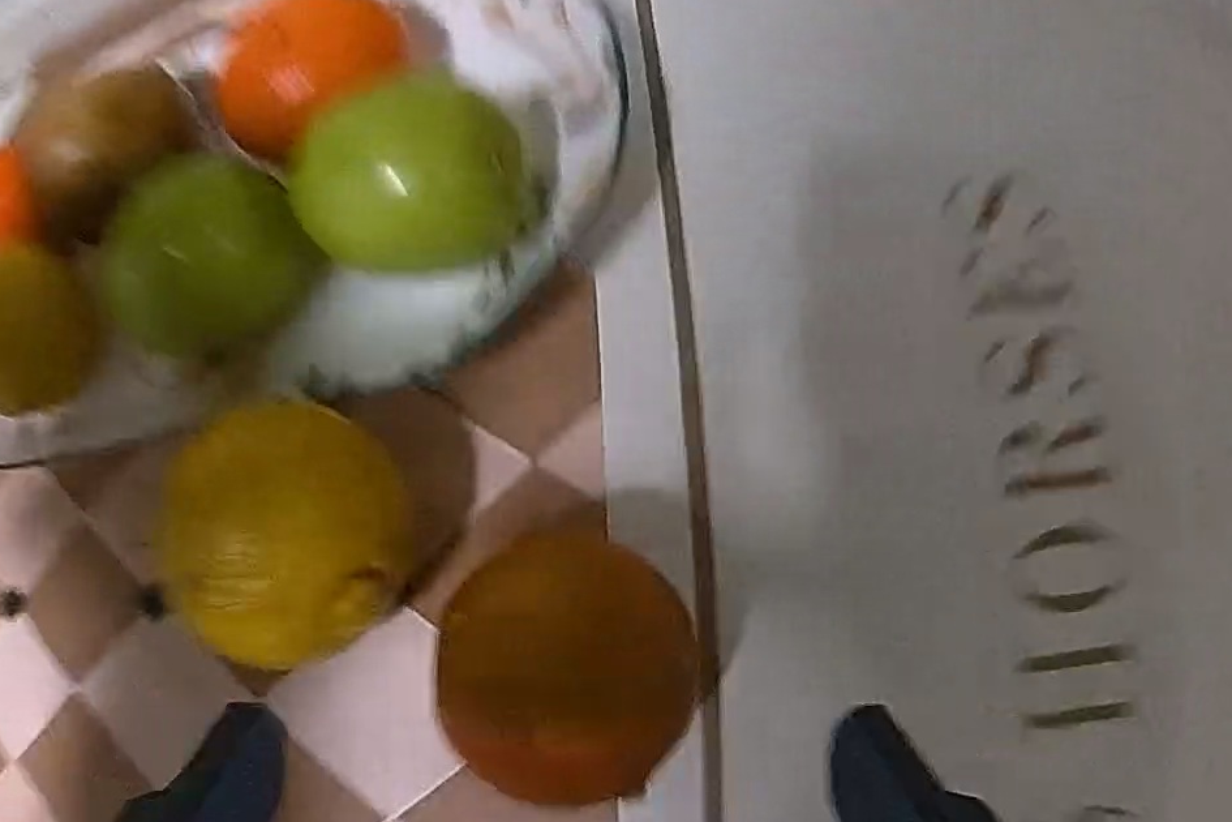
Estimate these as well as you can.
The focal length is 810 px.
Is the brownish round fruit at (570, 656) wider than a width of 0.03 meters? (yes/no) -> yes
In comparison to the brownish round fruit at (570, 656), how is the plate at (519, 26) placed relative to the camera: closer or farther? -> farther
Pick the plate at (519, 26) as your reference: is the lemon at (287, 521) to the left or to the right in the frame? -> left
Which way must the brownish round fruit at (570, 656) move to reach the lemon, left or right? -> left
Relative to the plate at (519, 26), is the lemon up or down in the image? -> down
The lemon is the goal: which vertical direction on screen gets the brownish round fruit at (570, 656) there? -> up
